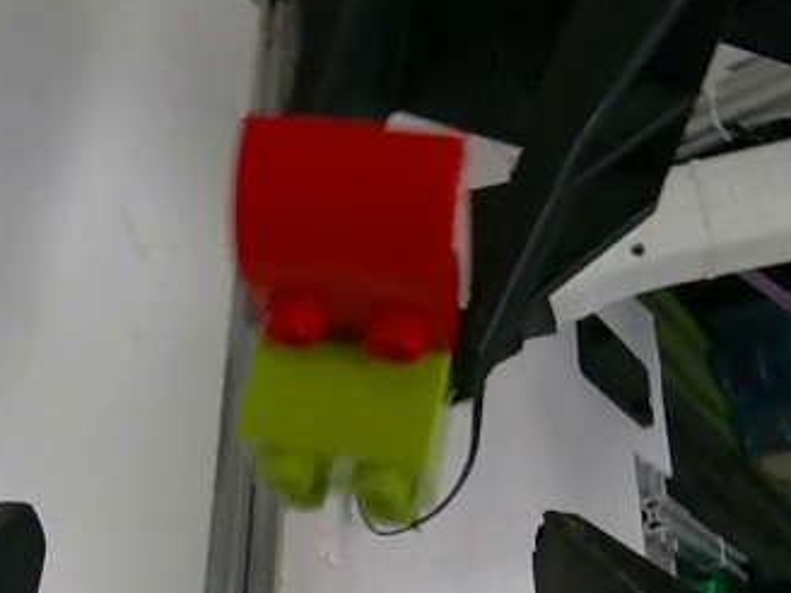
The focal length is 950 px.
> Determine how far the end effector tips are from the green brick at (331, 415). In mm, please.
about 20 mm
